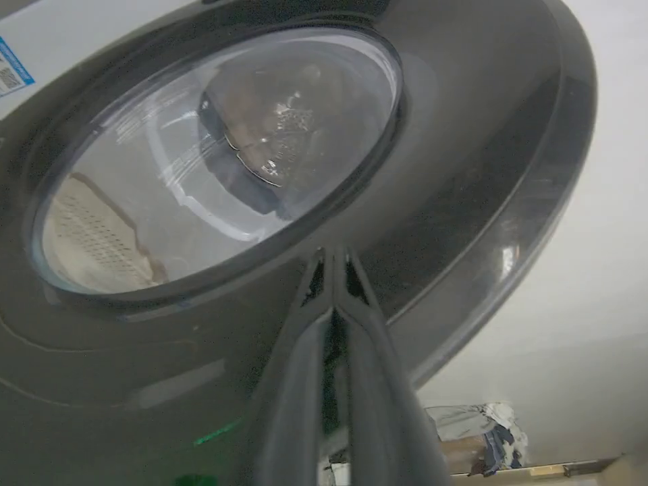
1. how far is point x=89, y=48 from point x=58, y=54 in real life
Approximately 5 cm.
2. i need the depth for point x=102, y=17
42 cm or so.
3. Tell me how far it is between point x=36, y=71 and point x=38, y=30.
~6 cm
